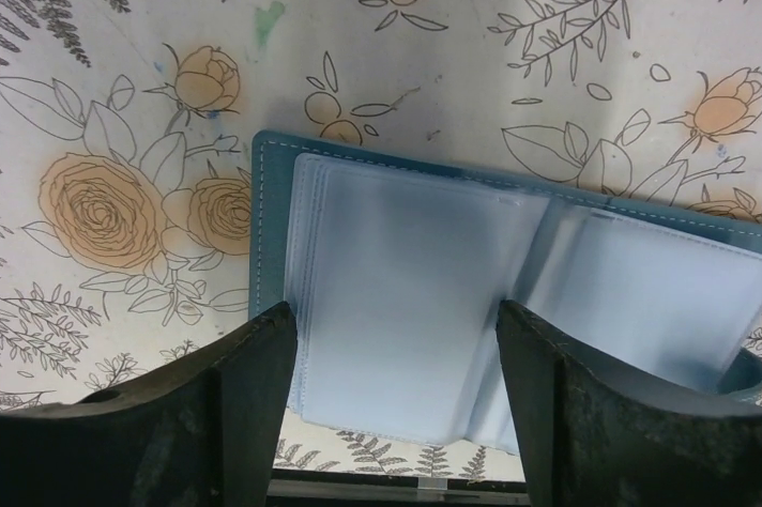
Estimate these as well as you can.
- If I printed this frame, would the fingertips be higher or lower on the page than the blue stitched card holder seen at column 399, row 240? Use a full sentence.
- In the frame, the fingertips appear lower than the blue stitched card holder seen at column 399, row 240.
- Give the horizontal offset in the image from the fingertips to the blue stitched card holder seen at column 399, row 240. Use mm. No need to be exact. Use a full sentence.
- For the fingers to line up with the blue stitched card holder seen at column 399, row 240, the hand should shift 1 millimeter right.
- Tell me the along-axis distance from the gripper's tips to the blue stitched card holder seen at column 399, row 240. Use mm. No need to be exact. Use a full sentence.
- Along the tool axis, the blue stitched card holder seen at column 399, row 240 sits beyond the tool tip by 8 millimeters.
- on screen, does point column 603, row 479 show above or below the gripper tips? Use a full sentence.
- In the photo, point column 603, row 479 is below the gripper tips.
